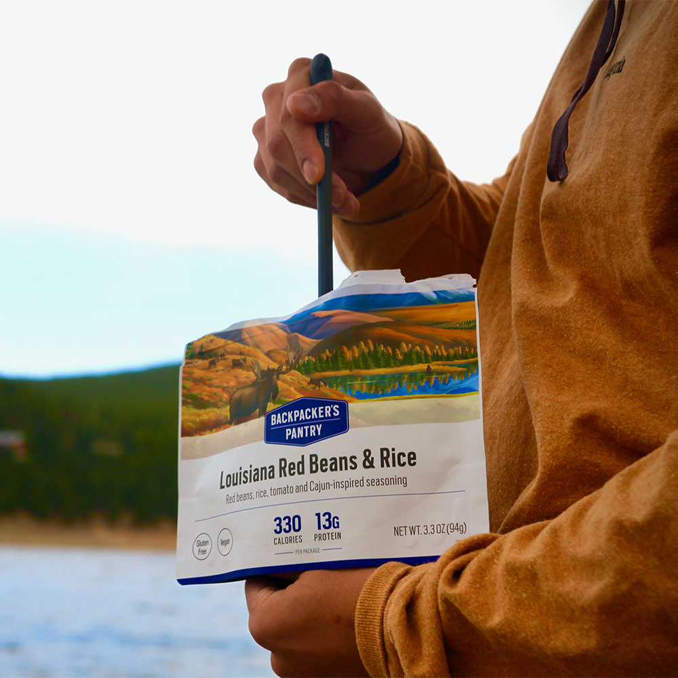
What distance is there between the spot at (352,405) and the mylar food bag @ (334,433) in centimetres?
2.2

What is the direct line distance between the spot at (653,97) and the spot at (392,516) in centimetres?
31.0

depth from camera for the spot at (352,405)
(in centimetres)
65.3

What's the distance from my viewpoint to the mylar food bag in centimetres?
64.8

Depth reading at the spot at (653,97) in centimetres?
64.2

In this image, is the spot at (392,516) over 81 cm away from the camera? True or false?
false

